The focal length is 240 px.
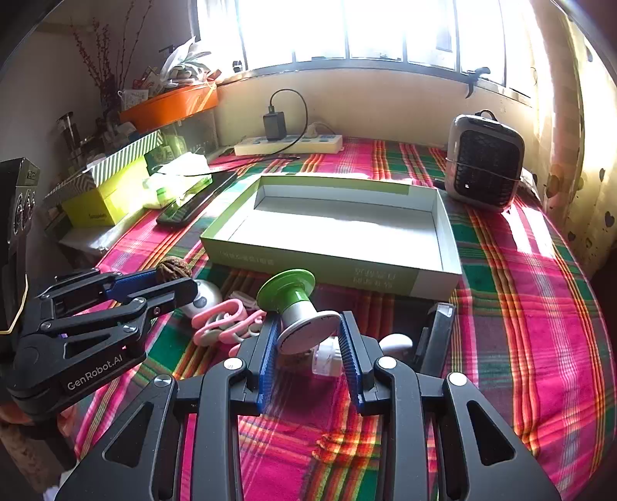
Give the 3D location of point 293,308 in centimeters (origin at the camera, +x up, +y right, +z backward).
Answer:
(-2.3, -0.6, -10.8)

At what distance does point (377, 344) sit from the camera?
0.09 meters

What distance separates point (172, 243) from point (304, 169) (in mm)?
257

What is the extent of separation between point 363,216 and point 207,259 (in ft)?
0.63

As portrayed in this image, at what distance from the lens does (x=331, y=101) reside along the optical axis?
1.649ft

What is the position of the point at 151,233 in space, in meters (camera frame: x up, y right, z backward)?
(0.040, -0.244, -0.315)

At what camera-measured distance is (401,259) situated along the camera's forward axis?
0.22 m

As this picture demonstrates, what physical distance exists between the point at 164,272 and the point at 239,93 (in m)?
0.62

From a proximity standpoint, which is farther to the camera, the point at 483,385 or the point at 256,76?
the point at 256,76

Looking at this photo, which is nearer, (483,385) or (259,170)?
(483,385)

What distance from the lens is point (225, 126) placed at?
23.91 inches

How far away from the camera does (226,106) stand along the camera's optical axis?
56.2 cm

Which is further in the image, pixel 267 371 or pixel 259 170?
pixel 259 170

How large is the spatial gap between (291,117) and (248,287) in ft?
1.72

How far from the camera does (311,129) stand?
0.49 metres

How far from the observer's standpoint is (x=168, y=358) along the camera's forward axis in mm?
166

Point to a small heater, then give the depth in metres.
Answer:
(484, 166), 0.236 metres

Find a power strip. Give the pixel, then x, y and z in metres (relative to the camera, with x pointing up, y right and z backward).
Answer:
[312,147], at (0.237, 0.012, -0.469)

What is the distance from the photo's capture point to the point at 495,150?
214 millimetres
